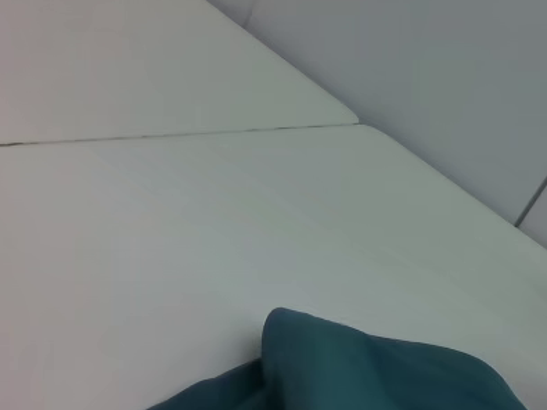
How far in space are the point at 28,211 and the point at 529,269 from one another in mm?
458

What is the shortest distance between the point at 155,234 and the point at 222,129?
205mm

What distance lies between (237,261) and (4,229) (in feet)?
0.446

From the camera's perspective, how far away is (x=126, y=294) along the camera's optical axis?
421 mm

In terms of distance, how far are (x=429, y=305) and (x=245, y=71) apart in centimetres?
35.4

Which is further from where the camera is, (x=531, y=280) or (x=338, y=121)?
(x=338, y=121)

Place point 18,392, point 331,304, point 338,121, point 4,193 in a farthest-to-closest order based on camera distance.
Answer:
point 338,121
point 331,304
point 4,193
point 18,392

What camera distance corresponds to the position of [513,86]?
0.809m

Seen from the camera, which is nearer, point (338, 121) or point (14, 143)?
point (14, 143)

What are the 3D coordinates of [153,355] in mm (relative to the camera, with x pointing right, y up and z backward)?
(-55, -69, -390)

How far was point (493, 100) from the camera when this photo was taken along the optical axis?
82.1 cm

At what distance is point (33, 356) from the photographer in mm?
355

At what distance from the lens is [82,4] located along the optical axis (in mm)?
766

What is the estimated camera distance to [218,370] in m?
0.402

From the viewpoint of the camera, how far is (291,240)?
55.9cm

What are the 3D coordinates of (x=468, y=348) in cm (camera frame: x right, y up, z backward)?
(12.8, -9.4, -54.4)

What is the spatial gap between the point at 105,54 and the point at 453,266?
324 millimetres

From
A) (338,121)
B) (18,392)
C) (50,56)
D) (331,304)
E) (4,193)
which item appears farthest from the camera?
(338,121)

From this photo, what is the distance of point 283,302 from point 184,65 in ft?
1.107

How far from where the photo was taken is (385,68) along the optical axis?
0.882m

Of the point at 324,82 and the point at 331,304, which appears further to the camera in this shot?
the point at 324,82

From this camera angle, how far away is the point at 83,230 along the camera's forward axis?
1.489ft

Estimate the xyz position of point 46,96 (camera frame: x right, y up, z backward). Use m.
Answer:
(-0.149, 0.072, -0.573)
